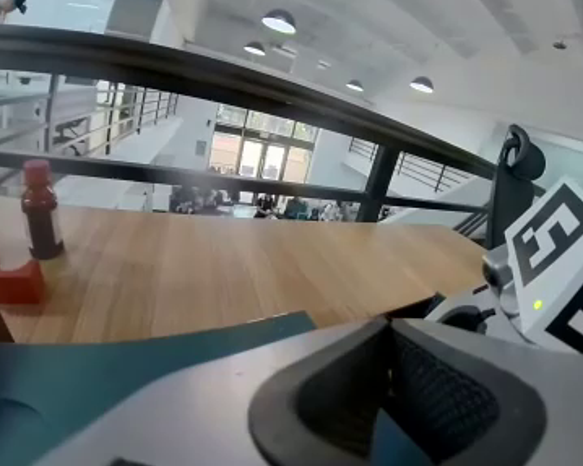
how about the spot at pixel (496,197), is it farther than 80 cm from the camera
no

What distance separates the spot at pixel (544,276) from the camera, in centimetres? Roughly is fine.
Estimated at 7 cm.

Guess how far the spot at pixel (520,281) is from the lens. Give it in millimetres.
Roughly 90 mm from the viewpoint.

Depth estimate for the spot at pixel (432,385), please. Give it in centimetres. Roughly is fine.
7 cm, roughly.

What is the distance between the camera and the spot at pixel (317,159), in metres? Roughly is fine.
The spot at pixel (317,159) sits about 6.64 m away.

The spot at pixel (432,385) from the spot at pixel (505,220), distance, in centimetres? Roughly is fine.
Roughly 80 cm in a straight line.

